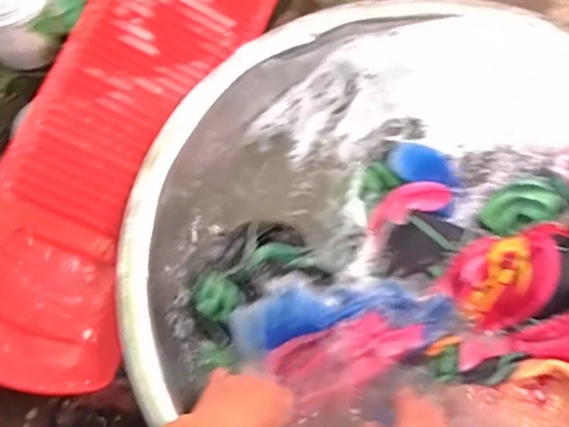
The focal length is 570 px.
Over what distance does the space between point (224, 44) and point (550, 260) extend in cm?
45.9

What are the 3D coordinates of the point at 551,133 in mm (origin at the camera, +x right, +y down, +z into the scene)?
(294, -88, 637)

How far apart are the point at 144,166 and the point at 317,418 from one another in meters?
0.325

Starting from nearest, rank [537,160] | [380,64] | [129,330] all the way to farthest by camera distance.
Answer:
[129,330]
[537,160]
[380,64]

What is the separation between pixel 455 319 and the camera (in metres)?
0.602

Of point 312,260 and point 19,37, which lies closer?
point 312,260

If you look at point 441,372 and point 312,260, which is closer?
point 441,372

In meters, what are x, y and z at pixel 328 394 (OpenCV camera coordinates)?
(0.046, 0.189, 0.598)

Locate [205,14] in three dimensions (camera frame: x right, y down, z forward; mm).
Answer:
(-100, -251, 728)

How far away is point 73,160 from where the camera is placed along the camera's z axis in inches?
24.86

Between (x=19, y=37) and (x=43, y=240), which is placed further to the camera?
(x=19, y=37)

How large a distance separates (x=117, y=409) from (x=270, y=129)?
0.380 metres

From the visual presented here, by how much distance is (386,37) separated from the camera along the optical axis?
699 millimetres

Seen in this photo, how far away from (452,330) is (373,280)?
0.315 feet

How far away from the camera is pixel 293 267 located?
2.055ft

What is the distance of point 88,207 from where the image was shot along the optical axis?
63.3 cm

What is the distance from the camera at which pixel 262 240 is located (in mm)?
636

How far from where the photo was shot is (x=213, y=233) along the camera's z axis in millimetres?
660

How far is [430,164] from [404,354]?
211mm

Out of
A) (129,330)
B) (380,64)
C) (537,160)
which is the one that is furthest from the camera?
(380,64)

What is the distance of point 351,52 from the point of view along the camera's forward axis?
70.6 centimetres

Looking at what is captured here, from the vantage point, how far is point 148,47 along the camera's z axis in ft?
2.289

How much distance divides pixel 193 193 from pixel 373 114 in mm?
233
